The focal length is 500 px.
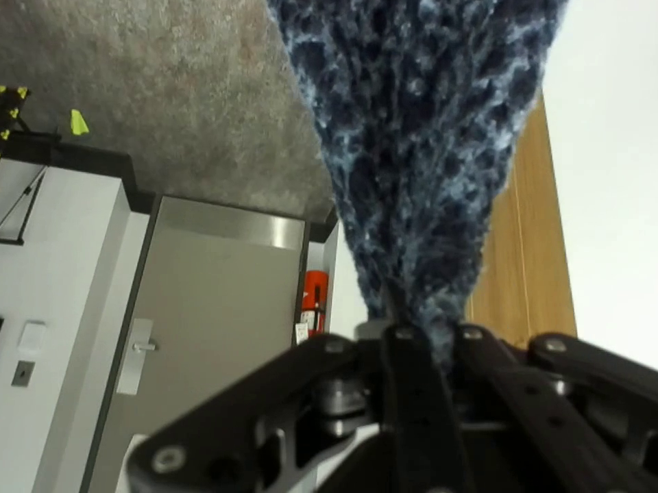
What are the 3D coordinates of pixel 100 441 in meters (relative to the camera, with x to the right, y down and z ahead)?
(-1.192, 1.021, 2.580)

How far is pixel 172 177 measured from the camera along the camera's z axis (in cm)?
290.7

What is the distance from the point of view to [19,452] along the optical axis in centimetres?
218.8

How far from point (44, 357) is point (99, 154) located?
1104 millimetres

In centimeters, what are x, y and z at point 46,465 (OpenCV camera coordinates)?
(-130.2, 101.0, 227.0)

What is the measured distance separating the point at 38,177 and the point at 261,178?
1.158 m

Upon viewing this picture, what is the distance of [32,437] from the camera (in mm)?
2218

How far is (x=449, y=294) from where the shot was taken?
14.0 centimetres

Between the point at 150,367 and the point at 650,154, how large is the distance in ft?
8.421

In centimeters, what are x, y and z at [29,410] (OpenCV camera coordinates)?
(-136.9, 75.0, 224.9)

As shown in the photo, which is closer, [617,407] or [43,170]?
[617,407]

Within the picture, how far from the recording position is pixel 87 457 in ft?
8.322

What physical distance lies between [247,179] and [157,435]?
2.814 meters

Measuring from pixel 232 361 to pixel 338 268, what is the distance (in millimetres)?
812

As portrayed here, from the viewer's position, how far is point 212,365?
2834 millimetres

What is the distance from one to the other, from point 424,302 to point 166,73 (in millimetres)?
2261

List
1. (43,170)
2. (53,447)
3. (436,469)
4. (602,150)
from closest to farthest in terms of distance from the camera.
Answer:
(436,469) < (602,150) < (53,447) < (43,170)

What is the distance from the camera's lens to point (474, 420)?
0.111 m

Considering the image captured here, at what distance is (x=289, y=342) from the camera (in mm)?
2982

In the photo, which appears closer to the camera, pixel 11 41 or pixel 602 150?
pixel 602 150

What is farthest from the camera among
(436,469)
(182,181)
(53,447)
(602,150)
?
(182,181)

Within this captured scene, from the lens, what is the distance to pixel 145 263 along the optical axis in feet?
9.629

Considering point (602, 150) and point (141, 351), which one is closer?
point (602, 150)
